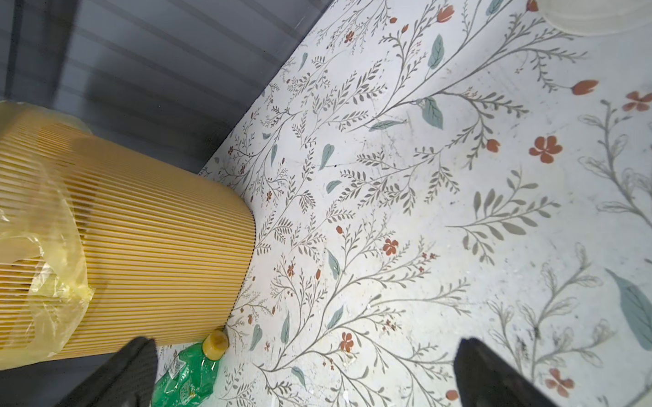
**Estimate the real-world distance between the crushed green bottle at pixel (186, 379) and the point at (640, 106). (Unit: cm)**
52.0

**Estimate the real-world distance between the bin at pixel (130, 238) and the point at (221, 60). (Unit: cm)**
31.0

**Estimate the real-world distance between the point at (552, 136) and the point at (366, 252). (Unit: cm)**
16.1

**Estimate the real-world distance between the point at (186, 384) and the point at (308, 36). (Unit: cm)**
49.3

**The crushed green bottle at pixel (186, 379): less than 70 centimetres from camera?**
yes

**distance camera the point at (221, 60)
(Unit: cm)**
48.7

